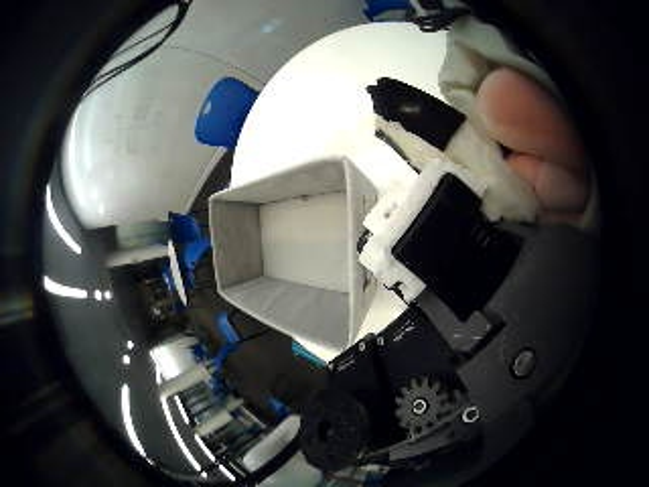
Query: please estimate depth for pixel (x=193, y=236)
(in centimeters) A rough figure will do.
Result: 143
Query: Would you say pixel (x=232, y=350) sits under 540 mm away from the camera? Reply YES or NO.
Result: NO
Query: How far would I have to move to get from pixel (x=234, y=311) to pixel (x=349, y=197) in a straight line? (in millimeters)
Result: 2051
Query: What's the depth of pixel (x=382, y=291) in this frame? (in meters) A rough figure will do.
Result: 0.29
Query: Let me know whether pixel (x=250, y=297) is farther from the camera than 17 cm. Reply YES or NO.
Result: YES
